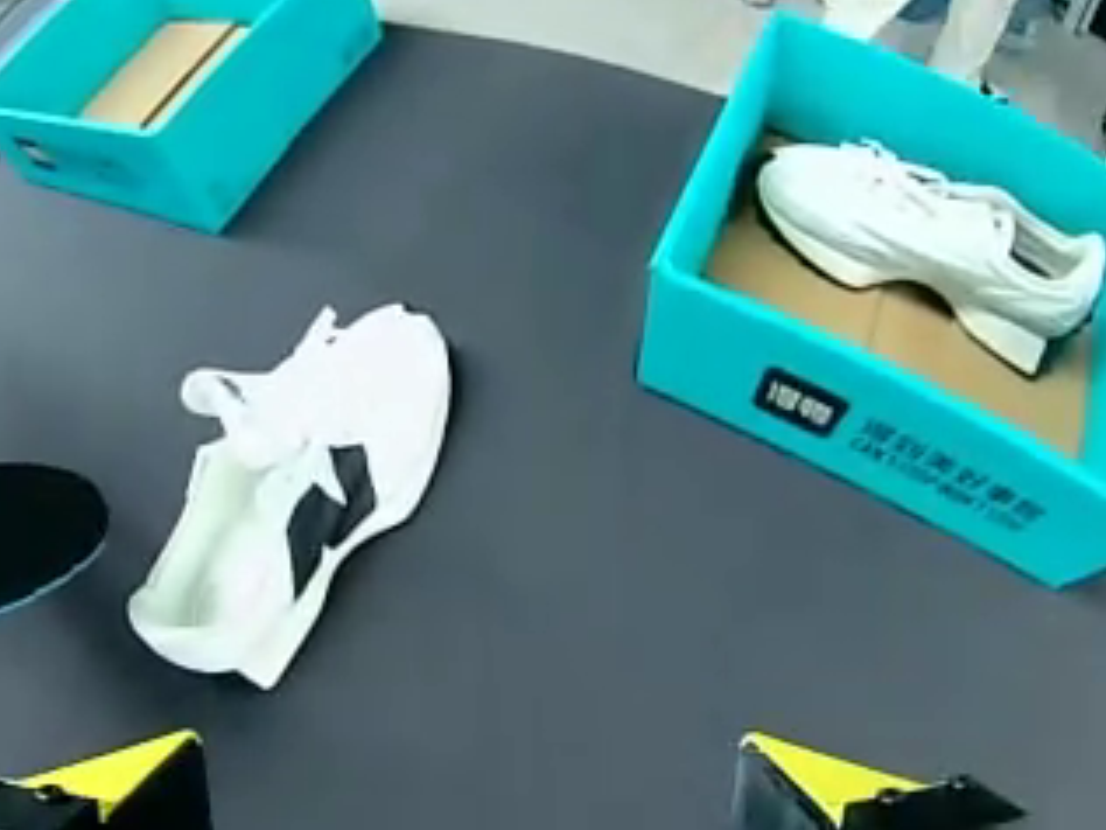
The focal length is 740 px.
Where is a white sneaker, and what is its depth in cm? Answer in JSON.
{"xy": [323, 460], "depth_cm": 44.8}
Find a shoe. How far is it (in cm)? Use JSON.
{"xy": [866, 215], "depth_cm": 45.7}
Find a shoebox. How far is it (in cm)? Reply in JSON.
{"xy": [1055, 467], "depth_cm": 32.0}
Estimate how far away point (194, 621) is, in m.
0.448
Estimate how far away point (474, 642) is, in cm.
47.7
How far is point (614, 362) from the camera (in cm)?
52.7
